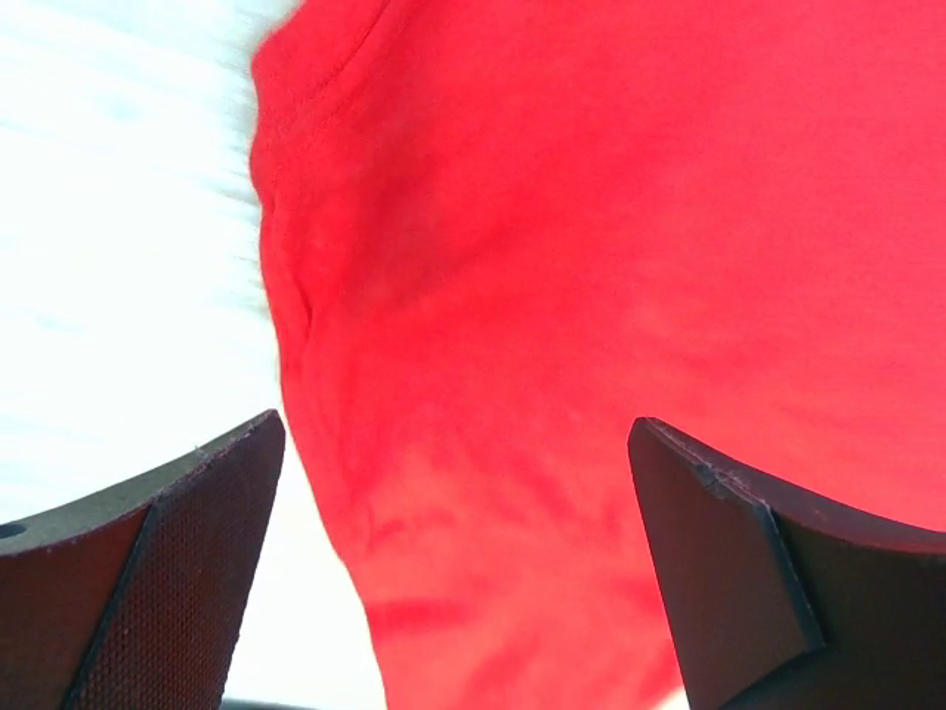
The side offset from the fingertips to the red cloth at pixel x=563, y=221 works out to 3 centimetres right.
